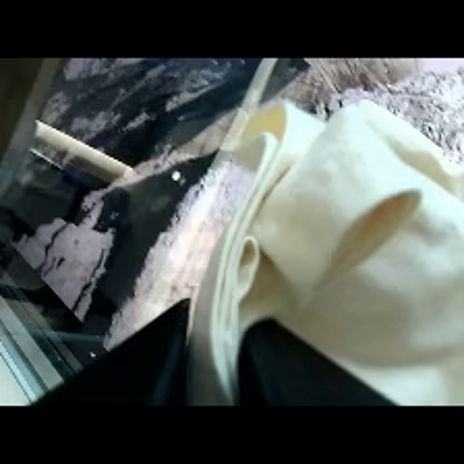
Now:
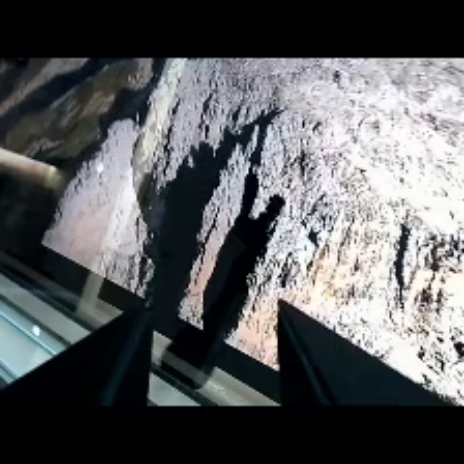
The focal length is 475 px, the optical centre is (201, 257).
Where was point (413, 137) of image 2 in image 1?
out of view
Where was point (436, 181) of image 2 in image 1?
out of view
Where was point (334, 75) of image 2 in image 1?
out of view
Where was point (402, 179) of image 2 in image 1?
out of view
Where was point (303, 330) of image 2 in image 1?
on the gripper
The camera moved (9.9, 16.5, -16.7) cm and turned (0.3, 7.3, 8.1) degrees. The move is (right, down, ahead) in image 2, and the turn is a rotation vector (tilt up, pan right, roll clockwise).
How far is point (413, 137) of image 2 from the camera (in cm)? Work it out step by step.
Match in image 1: out of view, so can't triangulate
Estimated depth ~ 37.6 cm
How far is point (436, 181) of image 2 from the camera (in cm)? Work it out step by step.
Match in image 1: out of view, so can't triangulate
Estimated depth ~ 36.1 cm
